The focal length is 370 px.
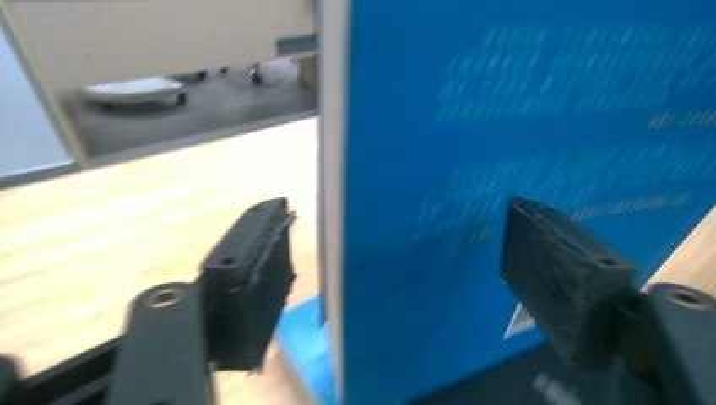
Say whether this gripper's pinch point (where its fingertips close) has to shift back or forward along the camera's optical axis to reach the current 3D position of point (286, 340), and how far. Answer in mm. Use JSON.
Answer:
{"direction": "forward", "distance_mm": 110}

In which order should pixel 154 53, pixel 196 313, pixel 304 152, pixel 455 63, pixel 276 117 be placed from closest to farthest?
pixel 196 313 → pixel 455 63 → pixel 304 152 → pixel 154 53 → pixel 276 117

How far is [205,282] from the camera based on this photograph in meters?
0.068

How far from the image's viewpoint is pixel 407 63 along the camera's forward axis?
0.268ft

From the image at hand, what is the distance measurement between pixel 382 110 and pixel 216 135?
1679 mm

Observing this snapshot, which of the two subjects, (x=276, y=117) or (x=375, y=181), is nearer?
(x=375, y=181)

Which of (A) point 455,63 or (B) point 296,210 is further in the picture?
(B) point 296,210

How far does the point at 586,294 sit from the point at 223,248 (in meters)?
0.069

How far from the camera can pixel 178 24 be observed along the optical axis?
4.084ft

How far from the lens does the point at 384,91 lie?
0.083 meters

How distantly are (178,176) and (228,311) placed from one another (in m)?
0.383

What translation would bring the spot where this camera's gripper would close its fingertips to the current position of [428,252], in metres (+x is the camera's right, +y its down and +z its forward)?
(0.014, 0.009, 0.009)

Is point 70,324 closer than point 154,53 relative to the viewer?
Yes

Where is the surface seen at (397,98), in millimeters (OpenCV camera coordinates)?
(9, -24, 86)

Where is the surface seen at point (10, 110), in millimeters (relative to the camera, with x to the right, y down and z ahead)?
(-1066, -283, 1117)

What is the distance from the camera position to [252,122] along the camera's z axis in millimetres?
1731

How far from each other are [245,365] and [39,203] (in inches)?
16.08

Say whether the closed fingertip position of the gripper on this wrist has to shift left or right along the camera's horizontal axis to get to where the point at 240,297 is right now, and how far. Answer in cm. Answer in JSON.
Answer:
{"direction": "left", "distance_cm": 3.2}

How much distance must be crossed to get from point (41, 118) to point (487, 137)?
5.023ft

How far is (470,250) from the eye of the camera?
0.130m

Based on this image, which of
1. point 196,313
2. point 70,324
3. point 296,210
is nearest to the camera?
point 196,313

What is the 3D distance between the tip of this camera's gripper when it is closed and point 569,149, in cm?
6.4

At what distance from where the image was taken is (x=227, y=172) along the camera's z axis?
1.370 ft

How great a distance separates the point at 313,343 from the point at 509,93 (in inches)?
7.23

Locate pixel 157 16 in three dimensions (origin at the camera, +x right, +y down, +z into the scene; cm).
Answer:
(-66.3, -61.7, 120.0)

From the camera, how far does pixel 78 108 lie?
1624 millimetres

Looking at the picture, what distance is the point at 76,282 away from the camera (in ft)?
0.949
